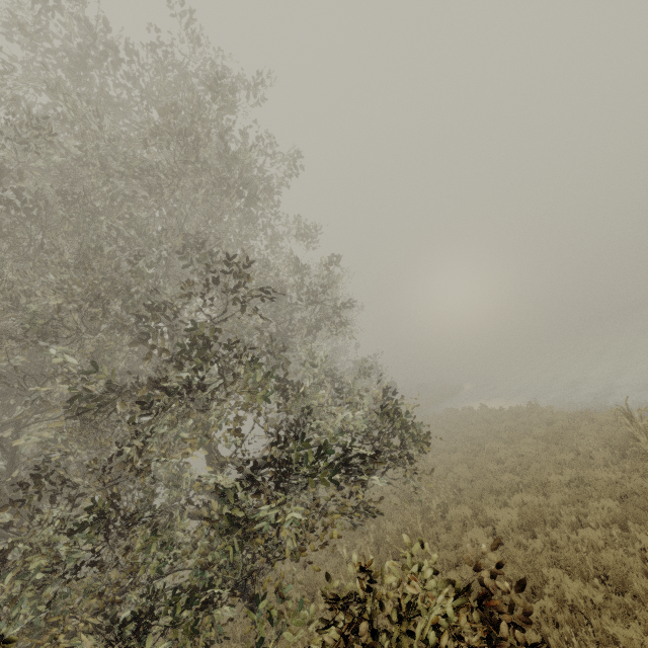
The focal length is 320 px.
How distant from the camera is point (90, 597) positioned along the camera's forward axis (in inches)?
157

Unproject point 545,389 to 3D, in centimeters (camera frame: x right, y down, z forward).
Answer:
(1654, 488, 2422)

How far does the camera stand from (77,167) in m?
6.52

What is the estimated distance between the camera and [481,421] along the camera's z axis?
19.9 metres

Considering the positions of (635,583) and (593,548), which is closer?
(635,583)

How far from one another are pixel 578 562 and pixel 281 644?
21.7 feet

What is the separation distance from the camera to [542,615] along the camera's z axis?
557 centimetres

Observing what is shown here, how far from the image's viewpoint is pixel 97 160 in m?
6.58

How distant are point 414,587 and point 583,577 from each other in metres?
5.38

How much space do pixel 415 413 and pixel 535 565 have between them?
3043 cm

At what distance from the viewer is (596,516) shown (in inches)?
303

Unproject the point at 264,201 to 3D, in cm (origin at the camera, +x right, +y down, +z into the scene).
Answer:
(-184, -379, 1007)

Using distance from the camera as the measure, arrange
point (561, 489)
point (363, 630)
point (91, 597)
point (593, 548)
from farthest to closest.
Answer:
point (561, 489) > point (593, 548) > point (91, 597) > point (363, 630)

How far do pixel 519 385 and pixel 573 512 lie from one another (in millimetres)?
24687

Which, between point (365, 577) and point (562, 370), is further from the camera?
point (562, 370)

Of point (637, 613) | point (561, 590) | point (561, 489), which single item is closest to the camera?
point (637, 613)

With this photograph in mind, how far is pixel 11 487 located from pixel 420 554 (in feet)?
31.4

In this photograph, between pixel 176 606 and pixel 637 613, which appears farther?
pixel 637 613

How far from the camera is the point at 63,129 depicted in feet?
25.8

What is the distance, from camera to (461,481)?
40.6ft

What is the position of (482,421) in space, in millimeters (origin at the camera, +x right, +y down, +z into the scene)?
(9743, 6008, 19922)
